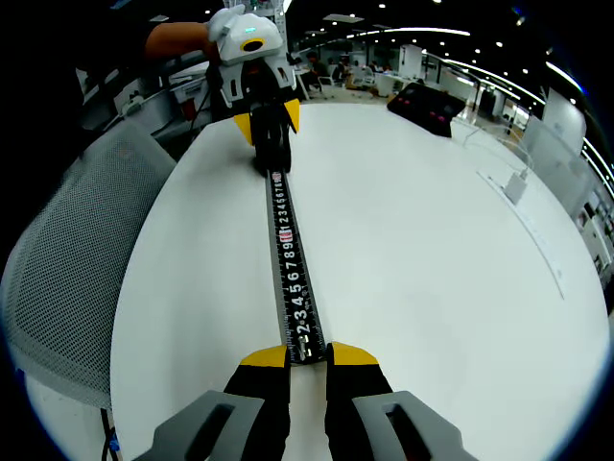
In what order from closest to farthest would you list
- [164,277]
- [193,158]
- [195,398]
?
[195,398] < [164,277] < [193,158]

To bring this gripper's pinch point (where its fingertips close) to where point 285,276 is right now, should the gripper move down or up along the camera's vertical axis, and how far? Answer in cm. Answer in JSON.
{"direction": "up", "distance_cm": 3.9}

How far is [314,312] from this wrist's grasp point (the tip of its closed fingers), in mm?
18

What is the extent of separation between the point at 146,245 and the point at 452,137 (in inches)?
25.21

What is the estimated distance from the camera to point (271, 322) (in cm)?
13.6

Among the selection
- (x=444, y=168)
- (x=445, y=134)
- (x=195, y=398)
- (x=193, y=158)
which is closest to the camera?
(x=195, y=398)

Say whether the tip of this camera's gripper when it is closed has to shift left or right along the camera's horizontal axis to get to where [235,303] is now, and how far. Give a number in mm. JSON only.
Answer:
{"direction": "left", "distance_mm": 60}

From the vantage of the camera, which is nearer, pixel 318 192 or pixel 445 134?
pixel 318 192

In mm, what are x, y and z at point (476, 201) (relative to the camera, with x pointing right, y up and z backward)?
(238, 63, -212)

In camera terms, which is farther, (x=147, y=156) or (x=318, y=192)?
(x=147, y=156)

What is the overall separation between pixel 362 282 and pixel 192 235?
0.17 metres

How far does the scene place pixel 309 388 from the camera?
0.11 m

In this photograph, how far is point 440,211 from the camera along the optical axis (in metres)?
0.20

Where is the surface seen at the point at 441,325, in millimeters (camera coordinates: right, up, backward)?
(103, -62, -124)

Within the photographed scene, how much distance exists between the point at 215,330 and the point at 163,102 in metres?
1.47

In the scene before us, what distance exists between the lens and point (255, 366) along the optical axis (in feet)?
0.25

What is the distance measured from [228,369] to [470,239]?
257 mm

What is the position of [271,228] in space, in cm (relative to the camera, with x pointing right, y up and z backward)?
(-3.4, 1.6, -18.6)

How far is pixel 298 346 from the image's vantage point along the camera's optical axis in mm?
116

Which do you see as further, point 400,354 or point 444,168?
point 444,168

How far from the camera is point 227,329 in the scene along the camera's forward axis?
0.13m

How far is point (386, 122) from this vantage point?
0.38 meters

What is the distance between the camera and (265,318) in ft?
0.45

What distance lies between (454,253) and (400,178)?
0.12m

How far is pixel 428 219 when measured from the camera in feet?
0.62

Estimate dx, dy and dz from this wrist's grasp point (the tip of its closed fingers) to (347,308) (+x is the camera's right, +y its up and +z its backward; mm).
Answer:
(24, 16, -14)

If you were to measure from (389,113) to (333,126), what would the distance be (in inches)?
9.02
